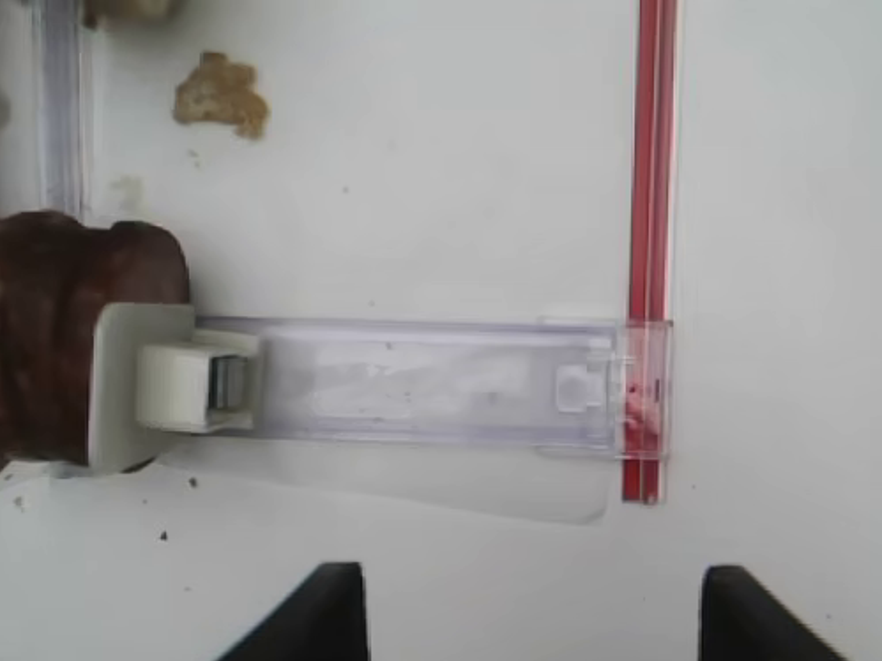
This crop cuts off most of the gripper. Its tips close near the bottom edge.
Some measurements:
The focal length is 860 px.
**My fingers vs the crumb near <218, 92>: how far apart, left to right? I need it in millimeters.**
left 86

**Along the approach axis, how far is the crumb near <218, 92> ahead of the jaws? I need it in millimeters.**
154

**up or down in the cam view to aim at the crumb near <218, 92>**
up

